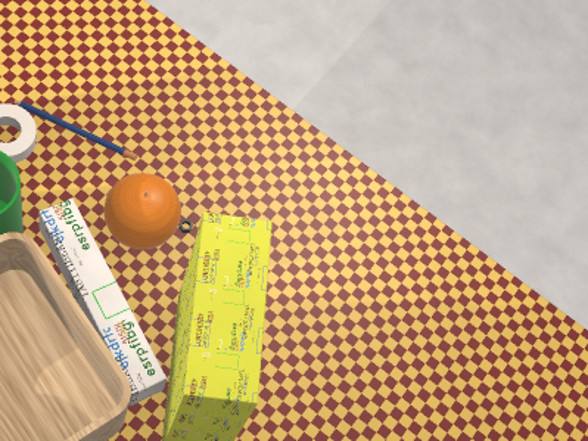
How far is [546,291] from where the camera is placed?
6.525ft

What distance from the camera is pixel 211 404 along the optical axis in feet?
3.006

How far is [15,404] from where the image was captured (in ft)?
3.515

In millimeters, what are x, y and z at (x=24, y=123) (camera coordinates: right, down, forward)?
(-288, -104, 1179)

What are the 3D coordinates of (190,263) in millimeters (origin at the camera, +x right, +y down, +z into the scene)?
(-96, 40, 1036)

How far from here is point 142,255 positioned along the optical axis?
116.5 centimetres

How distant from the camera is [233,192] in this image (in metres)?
1.216

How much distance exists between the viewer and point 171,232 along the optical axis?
113.5cm

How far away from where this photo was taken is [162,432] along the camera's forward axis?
1.090m

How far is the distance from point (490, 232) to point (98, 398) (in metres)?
1.086

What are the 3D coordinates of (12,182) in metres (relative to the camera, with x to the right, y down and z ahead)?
(-0.278, -0.038, 1.090)

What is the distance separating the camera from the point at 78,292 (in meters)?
1.096

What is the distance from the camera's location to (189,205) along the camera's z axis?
119.9cm
